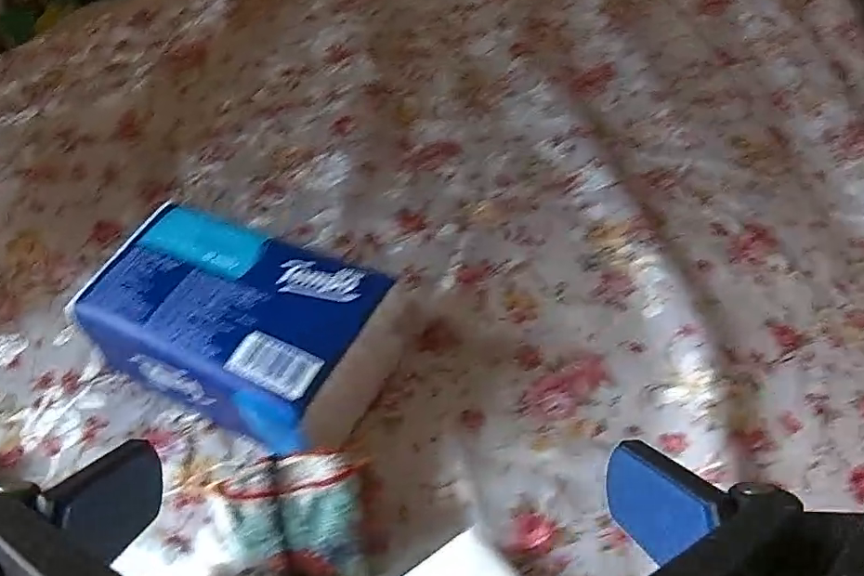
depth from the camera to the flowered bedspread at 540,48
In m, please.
0.597 m.

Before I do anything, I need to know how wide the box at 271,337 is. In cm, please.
9.2 cm.

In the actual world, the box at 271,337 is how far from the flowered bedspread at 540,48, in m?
0.422 m.

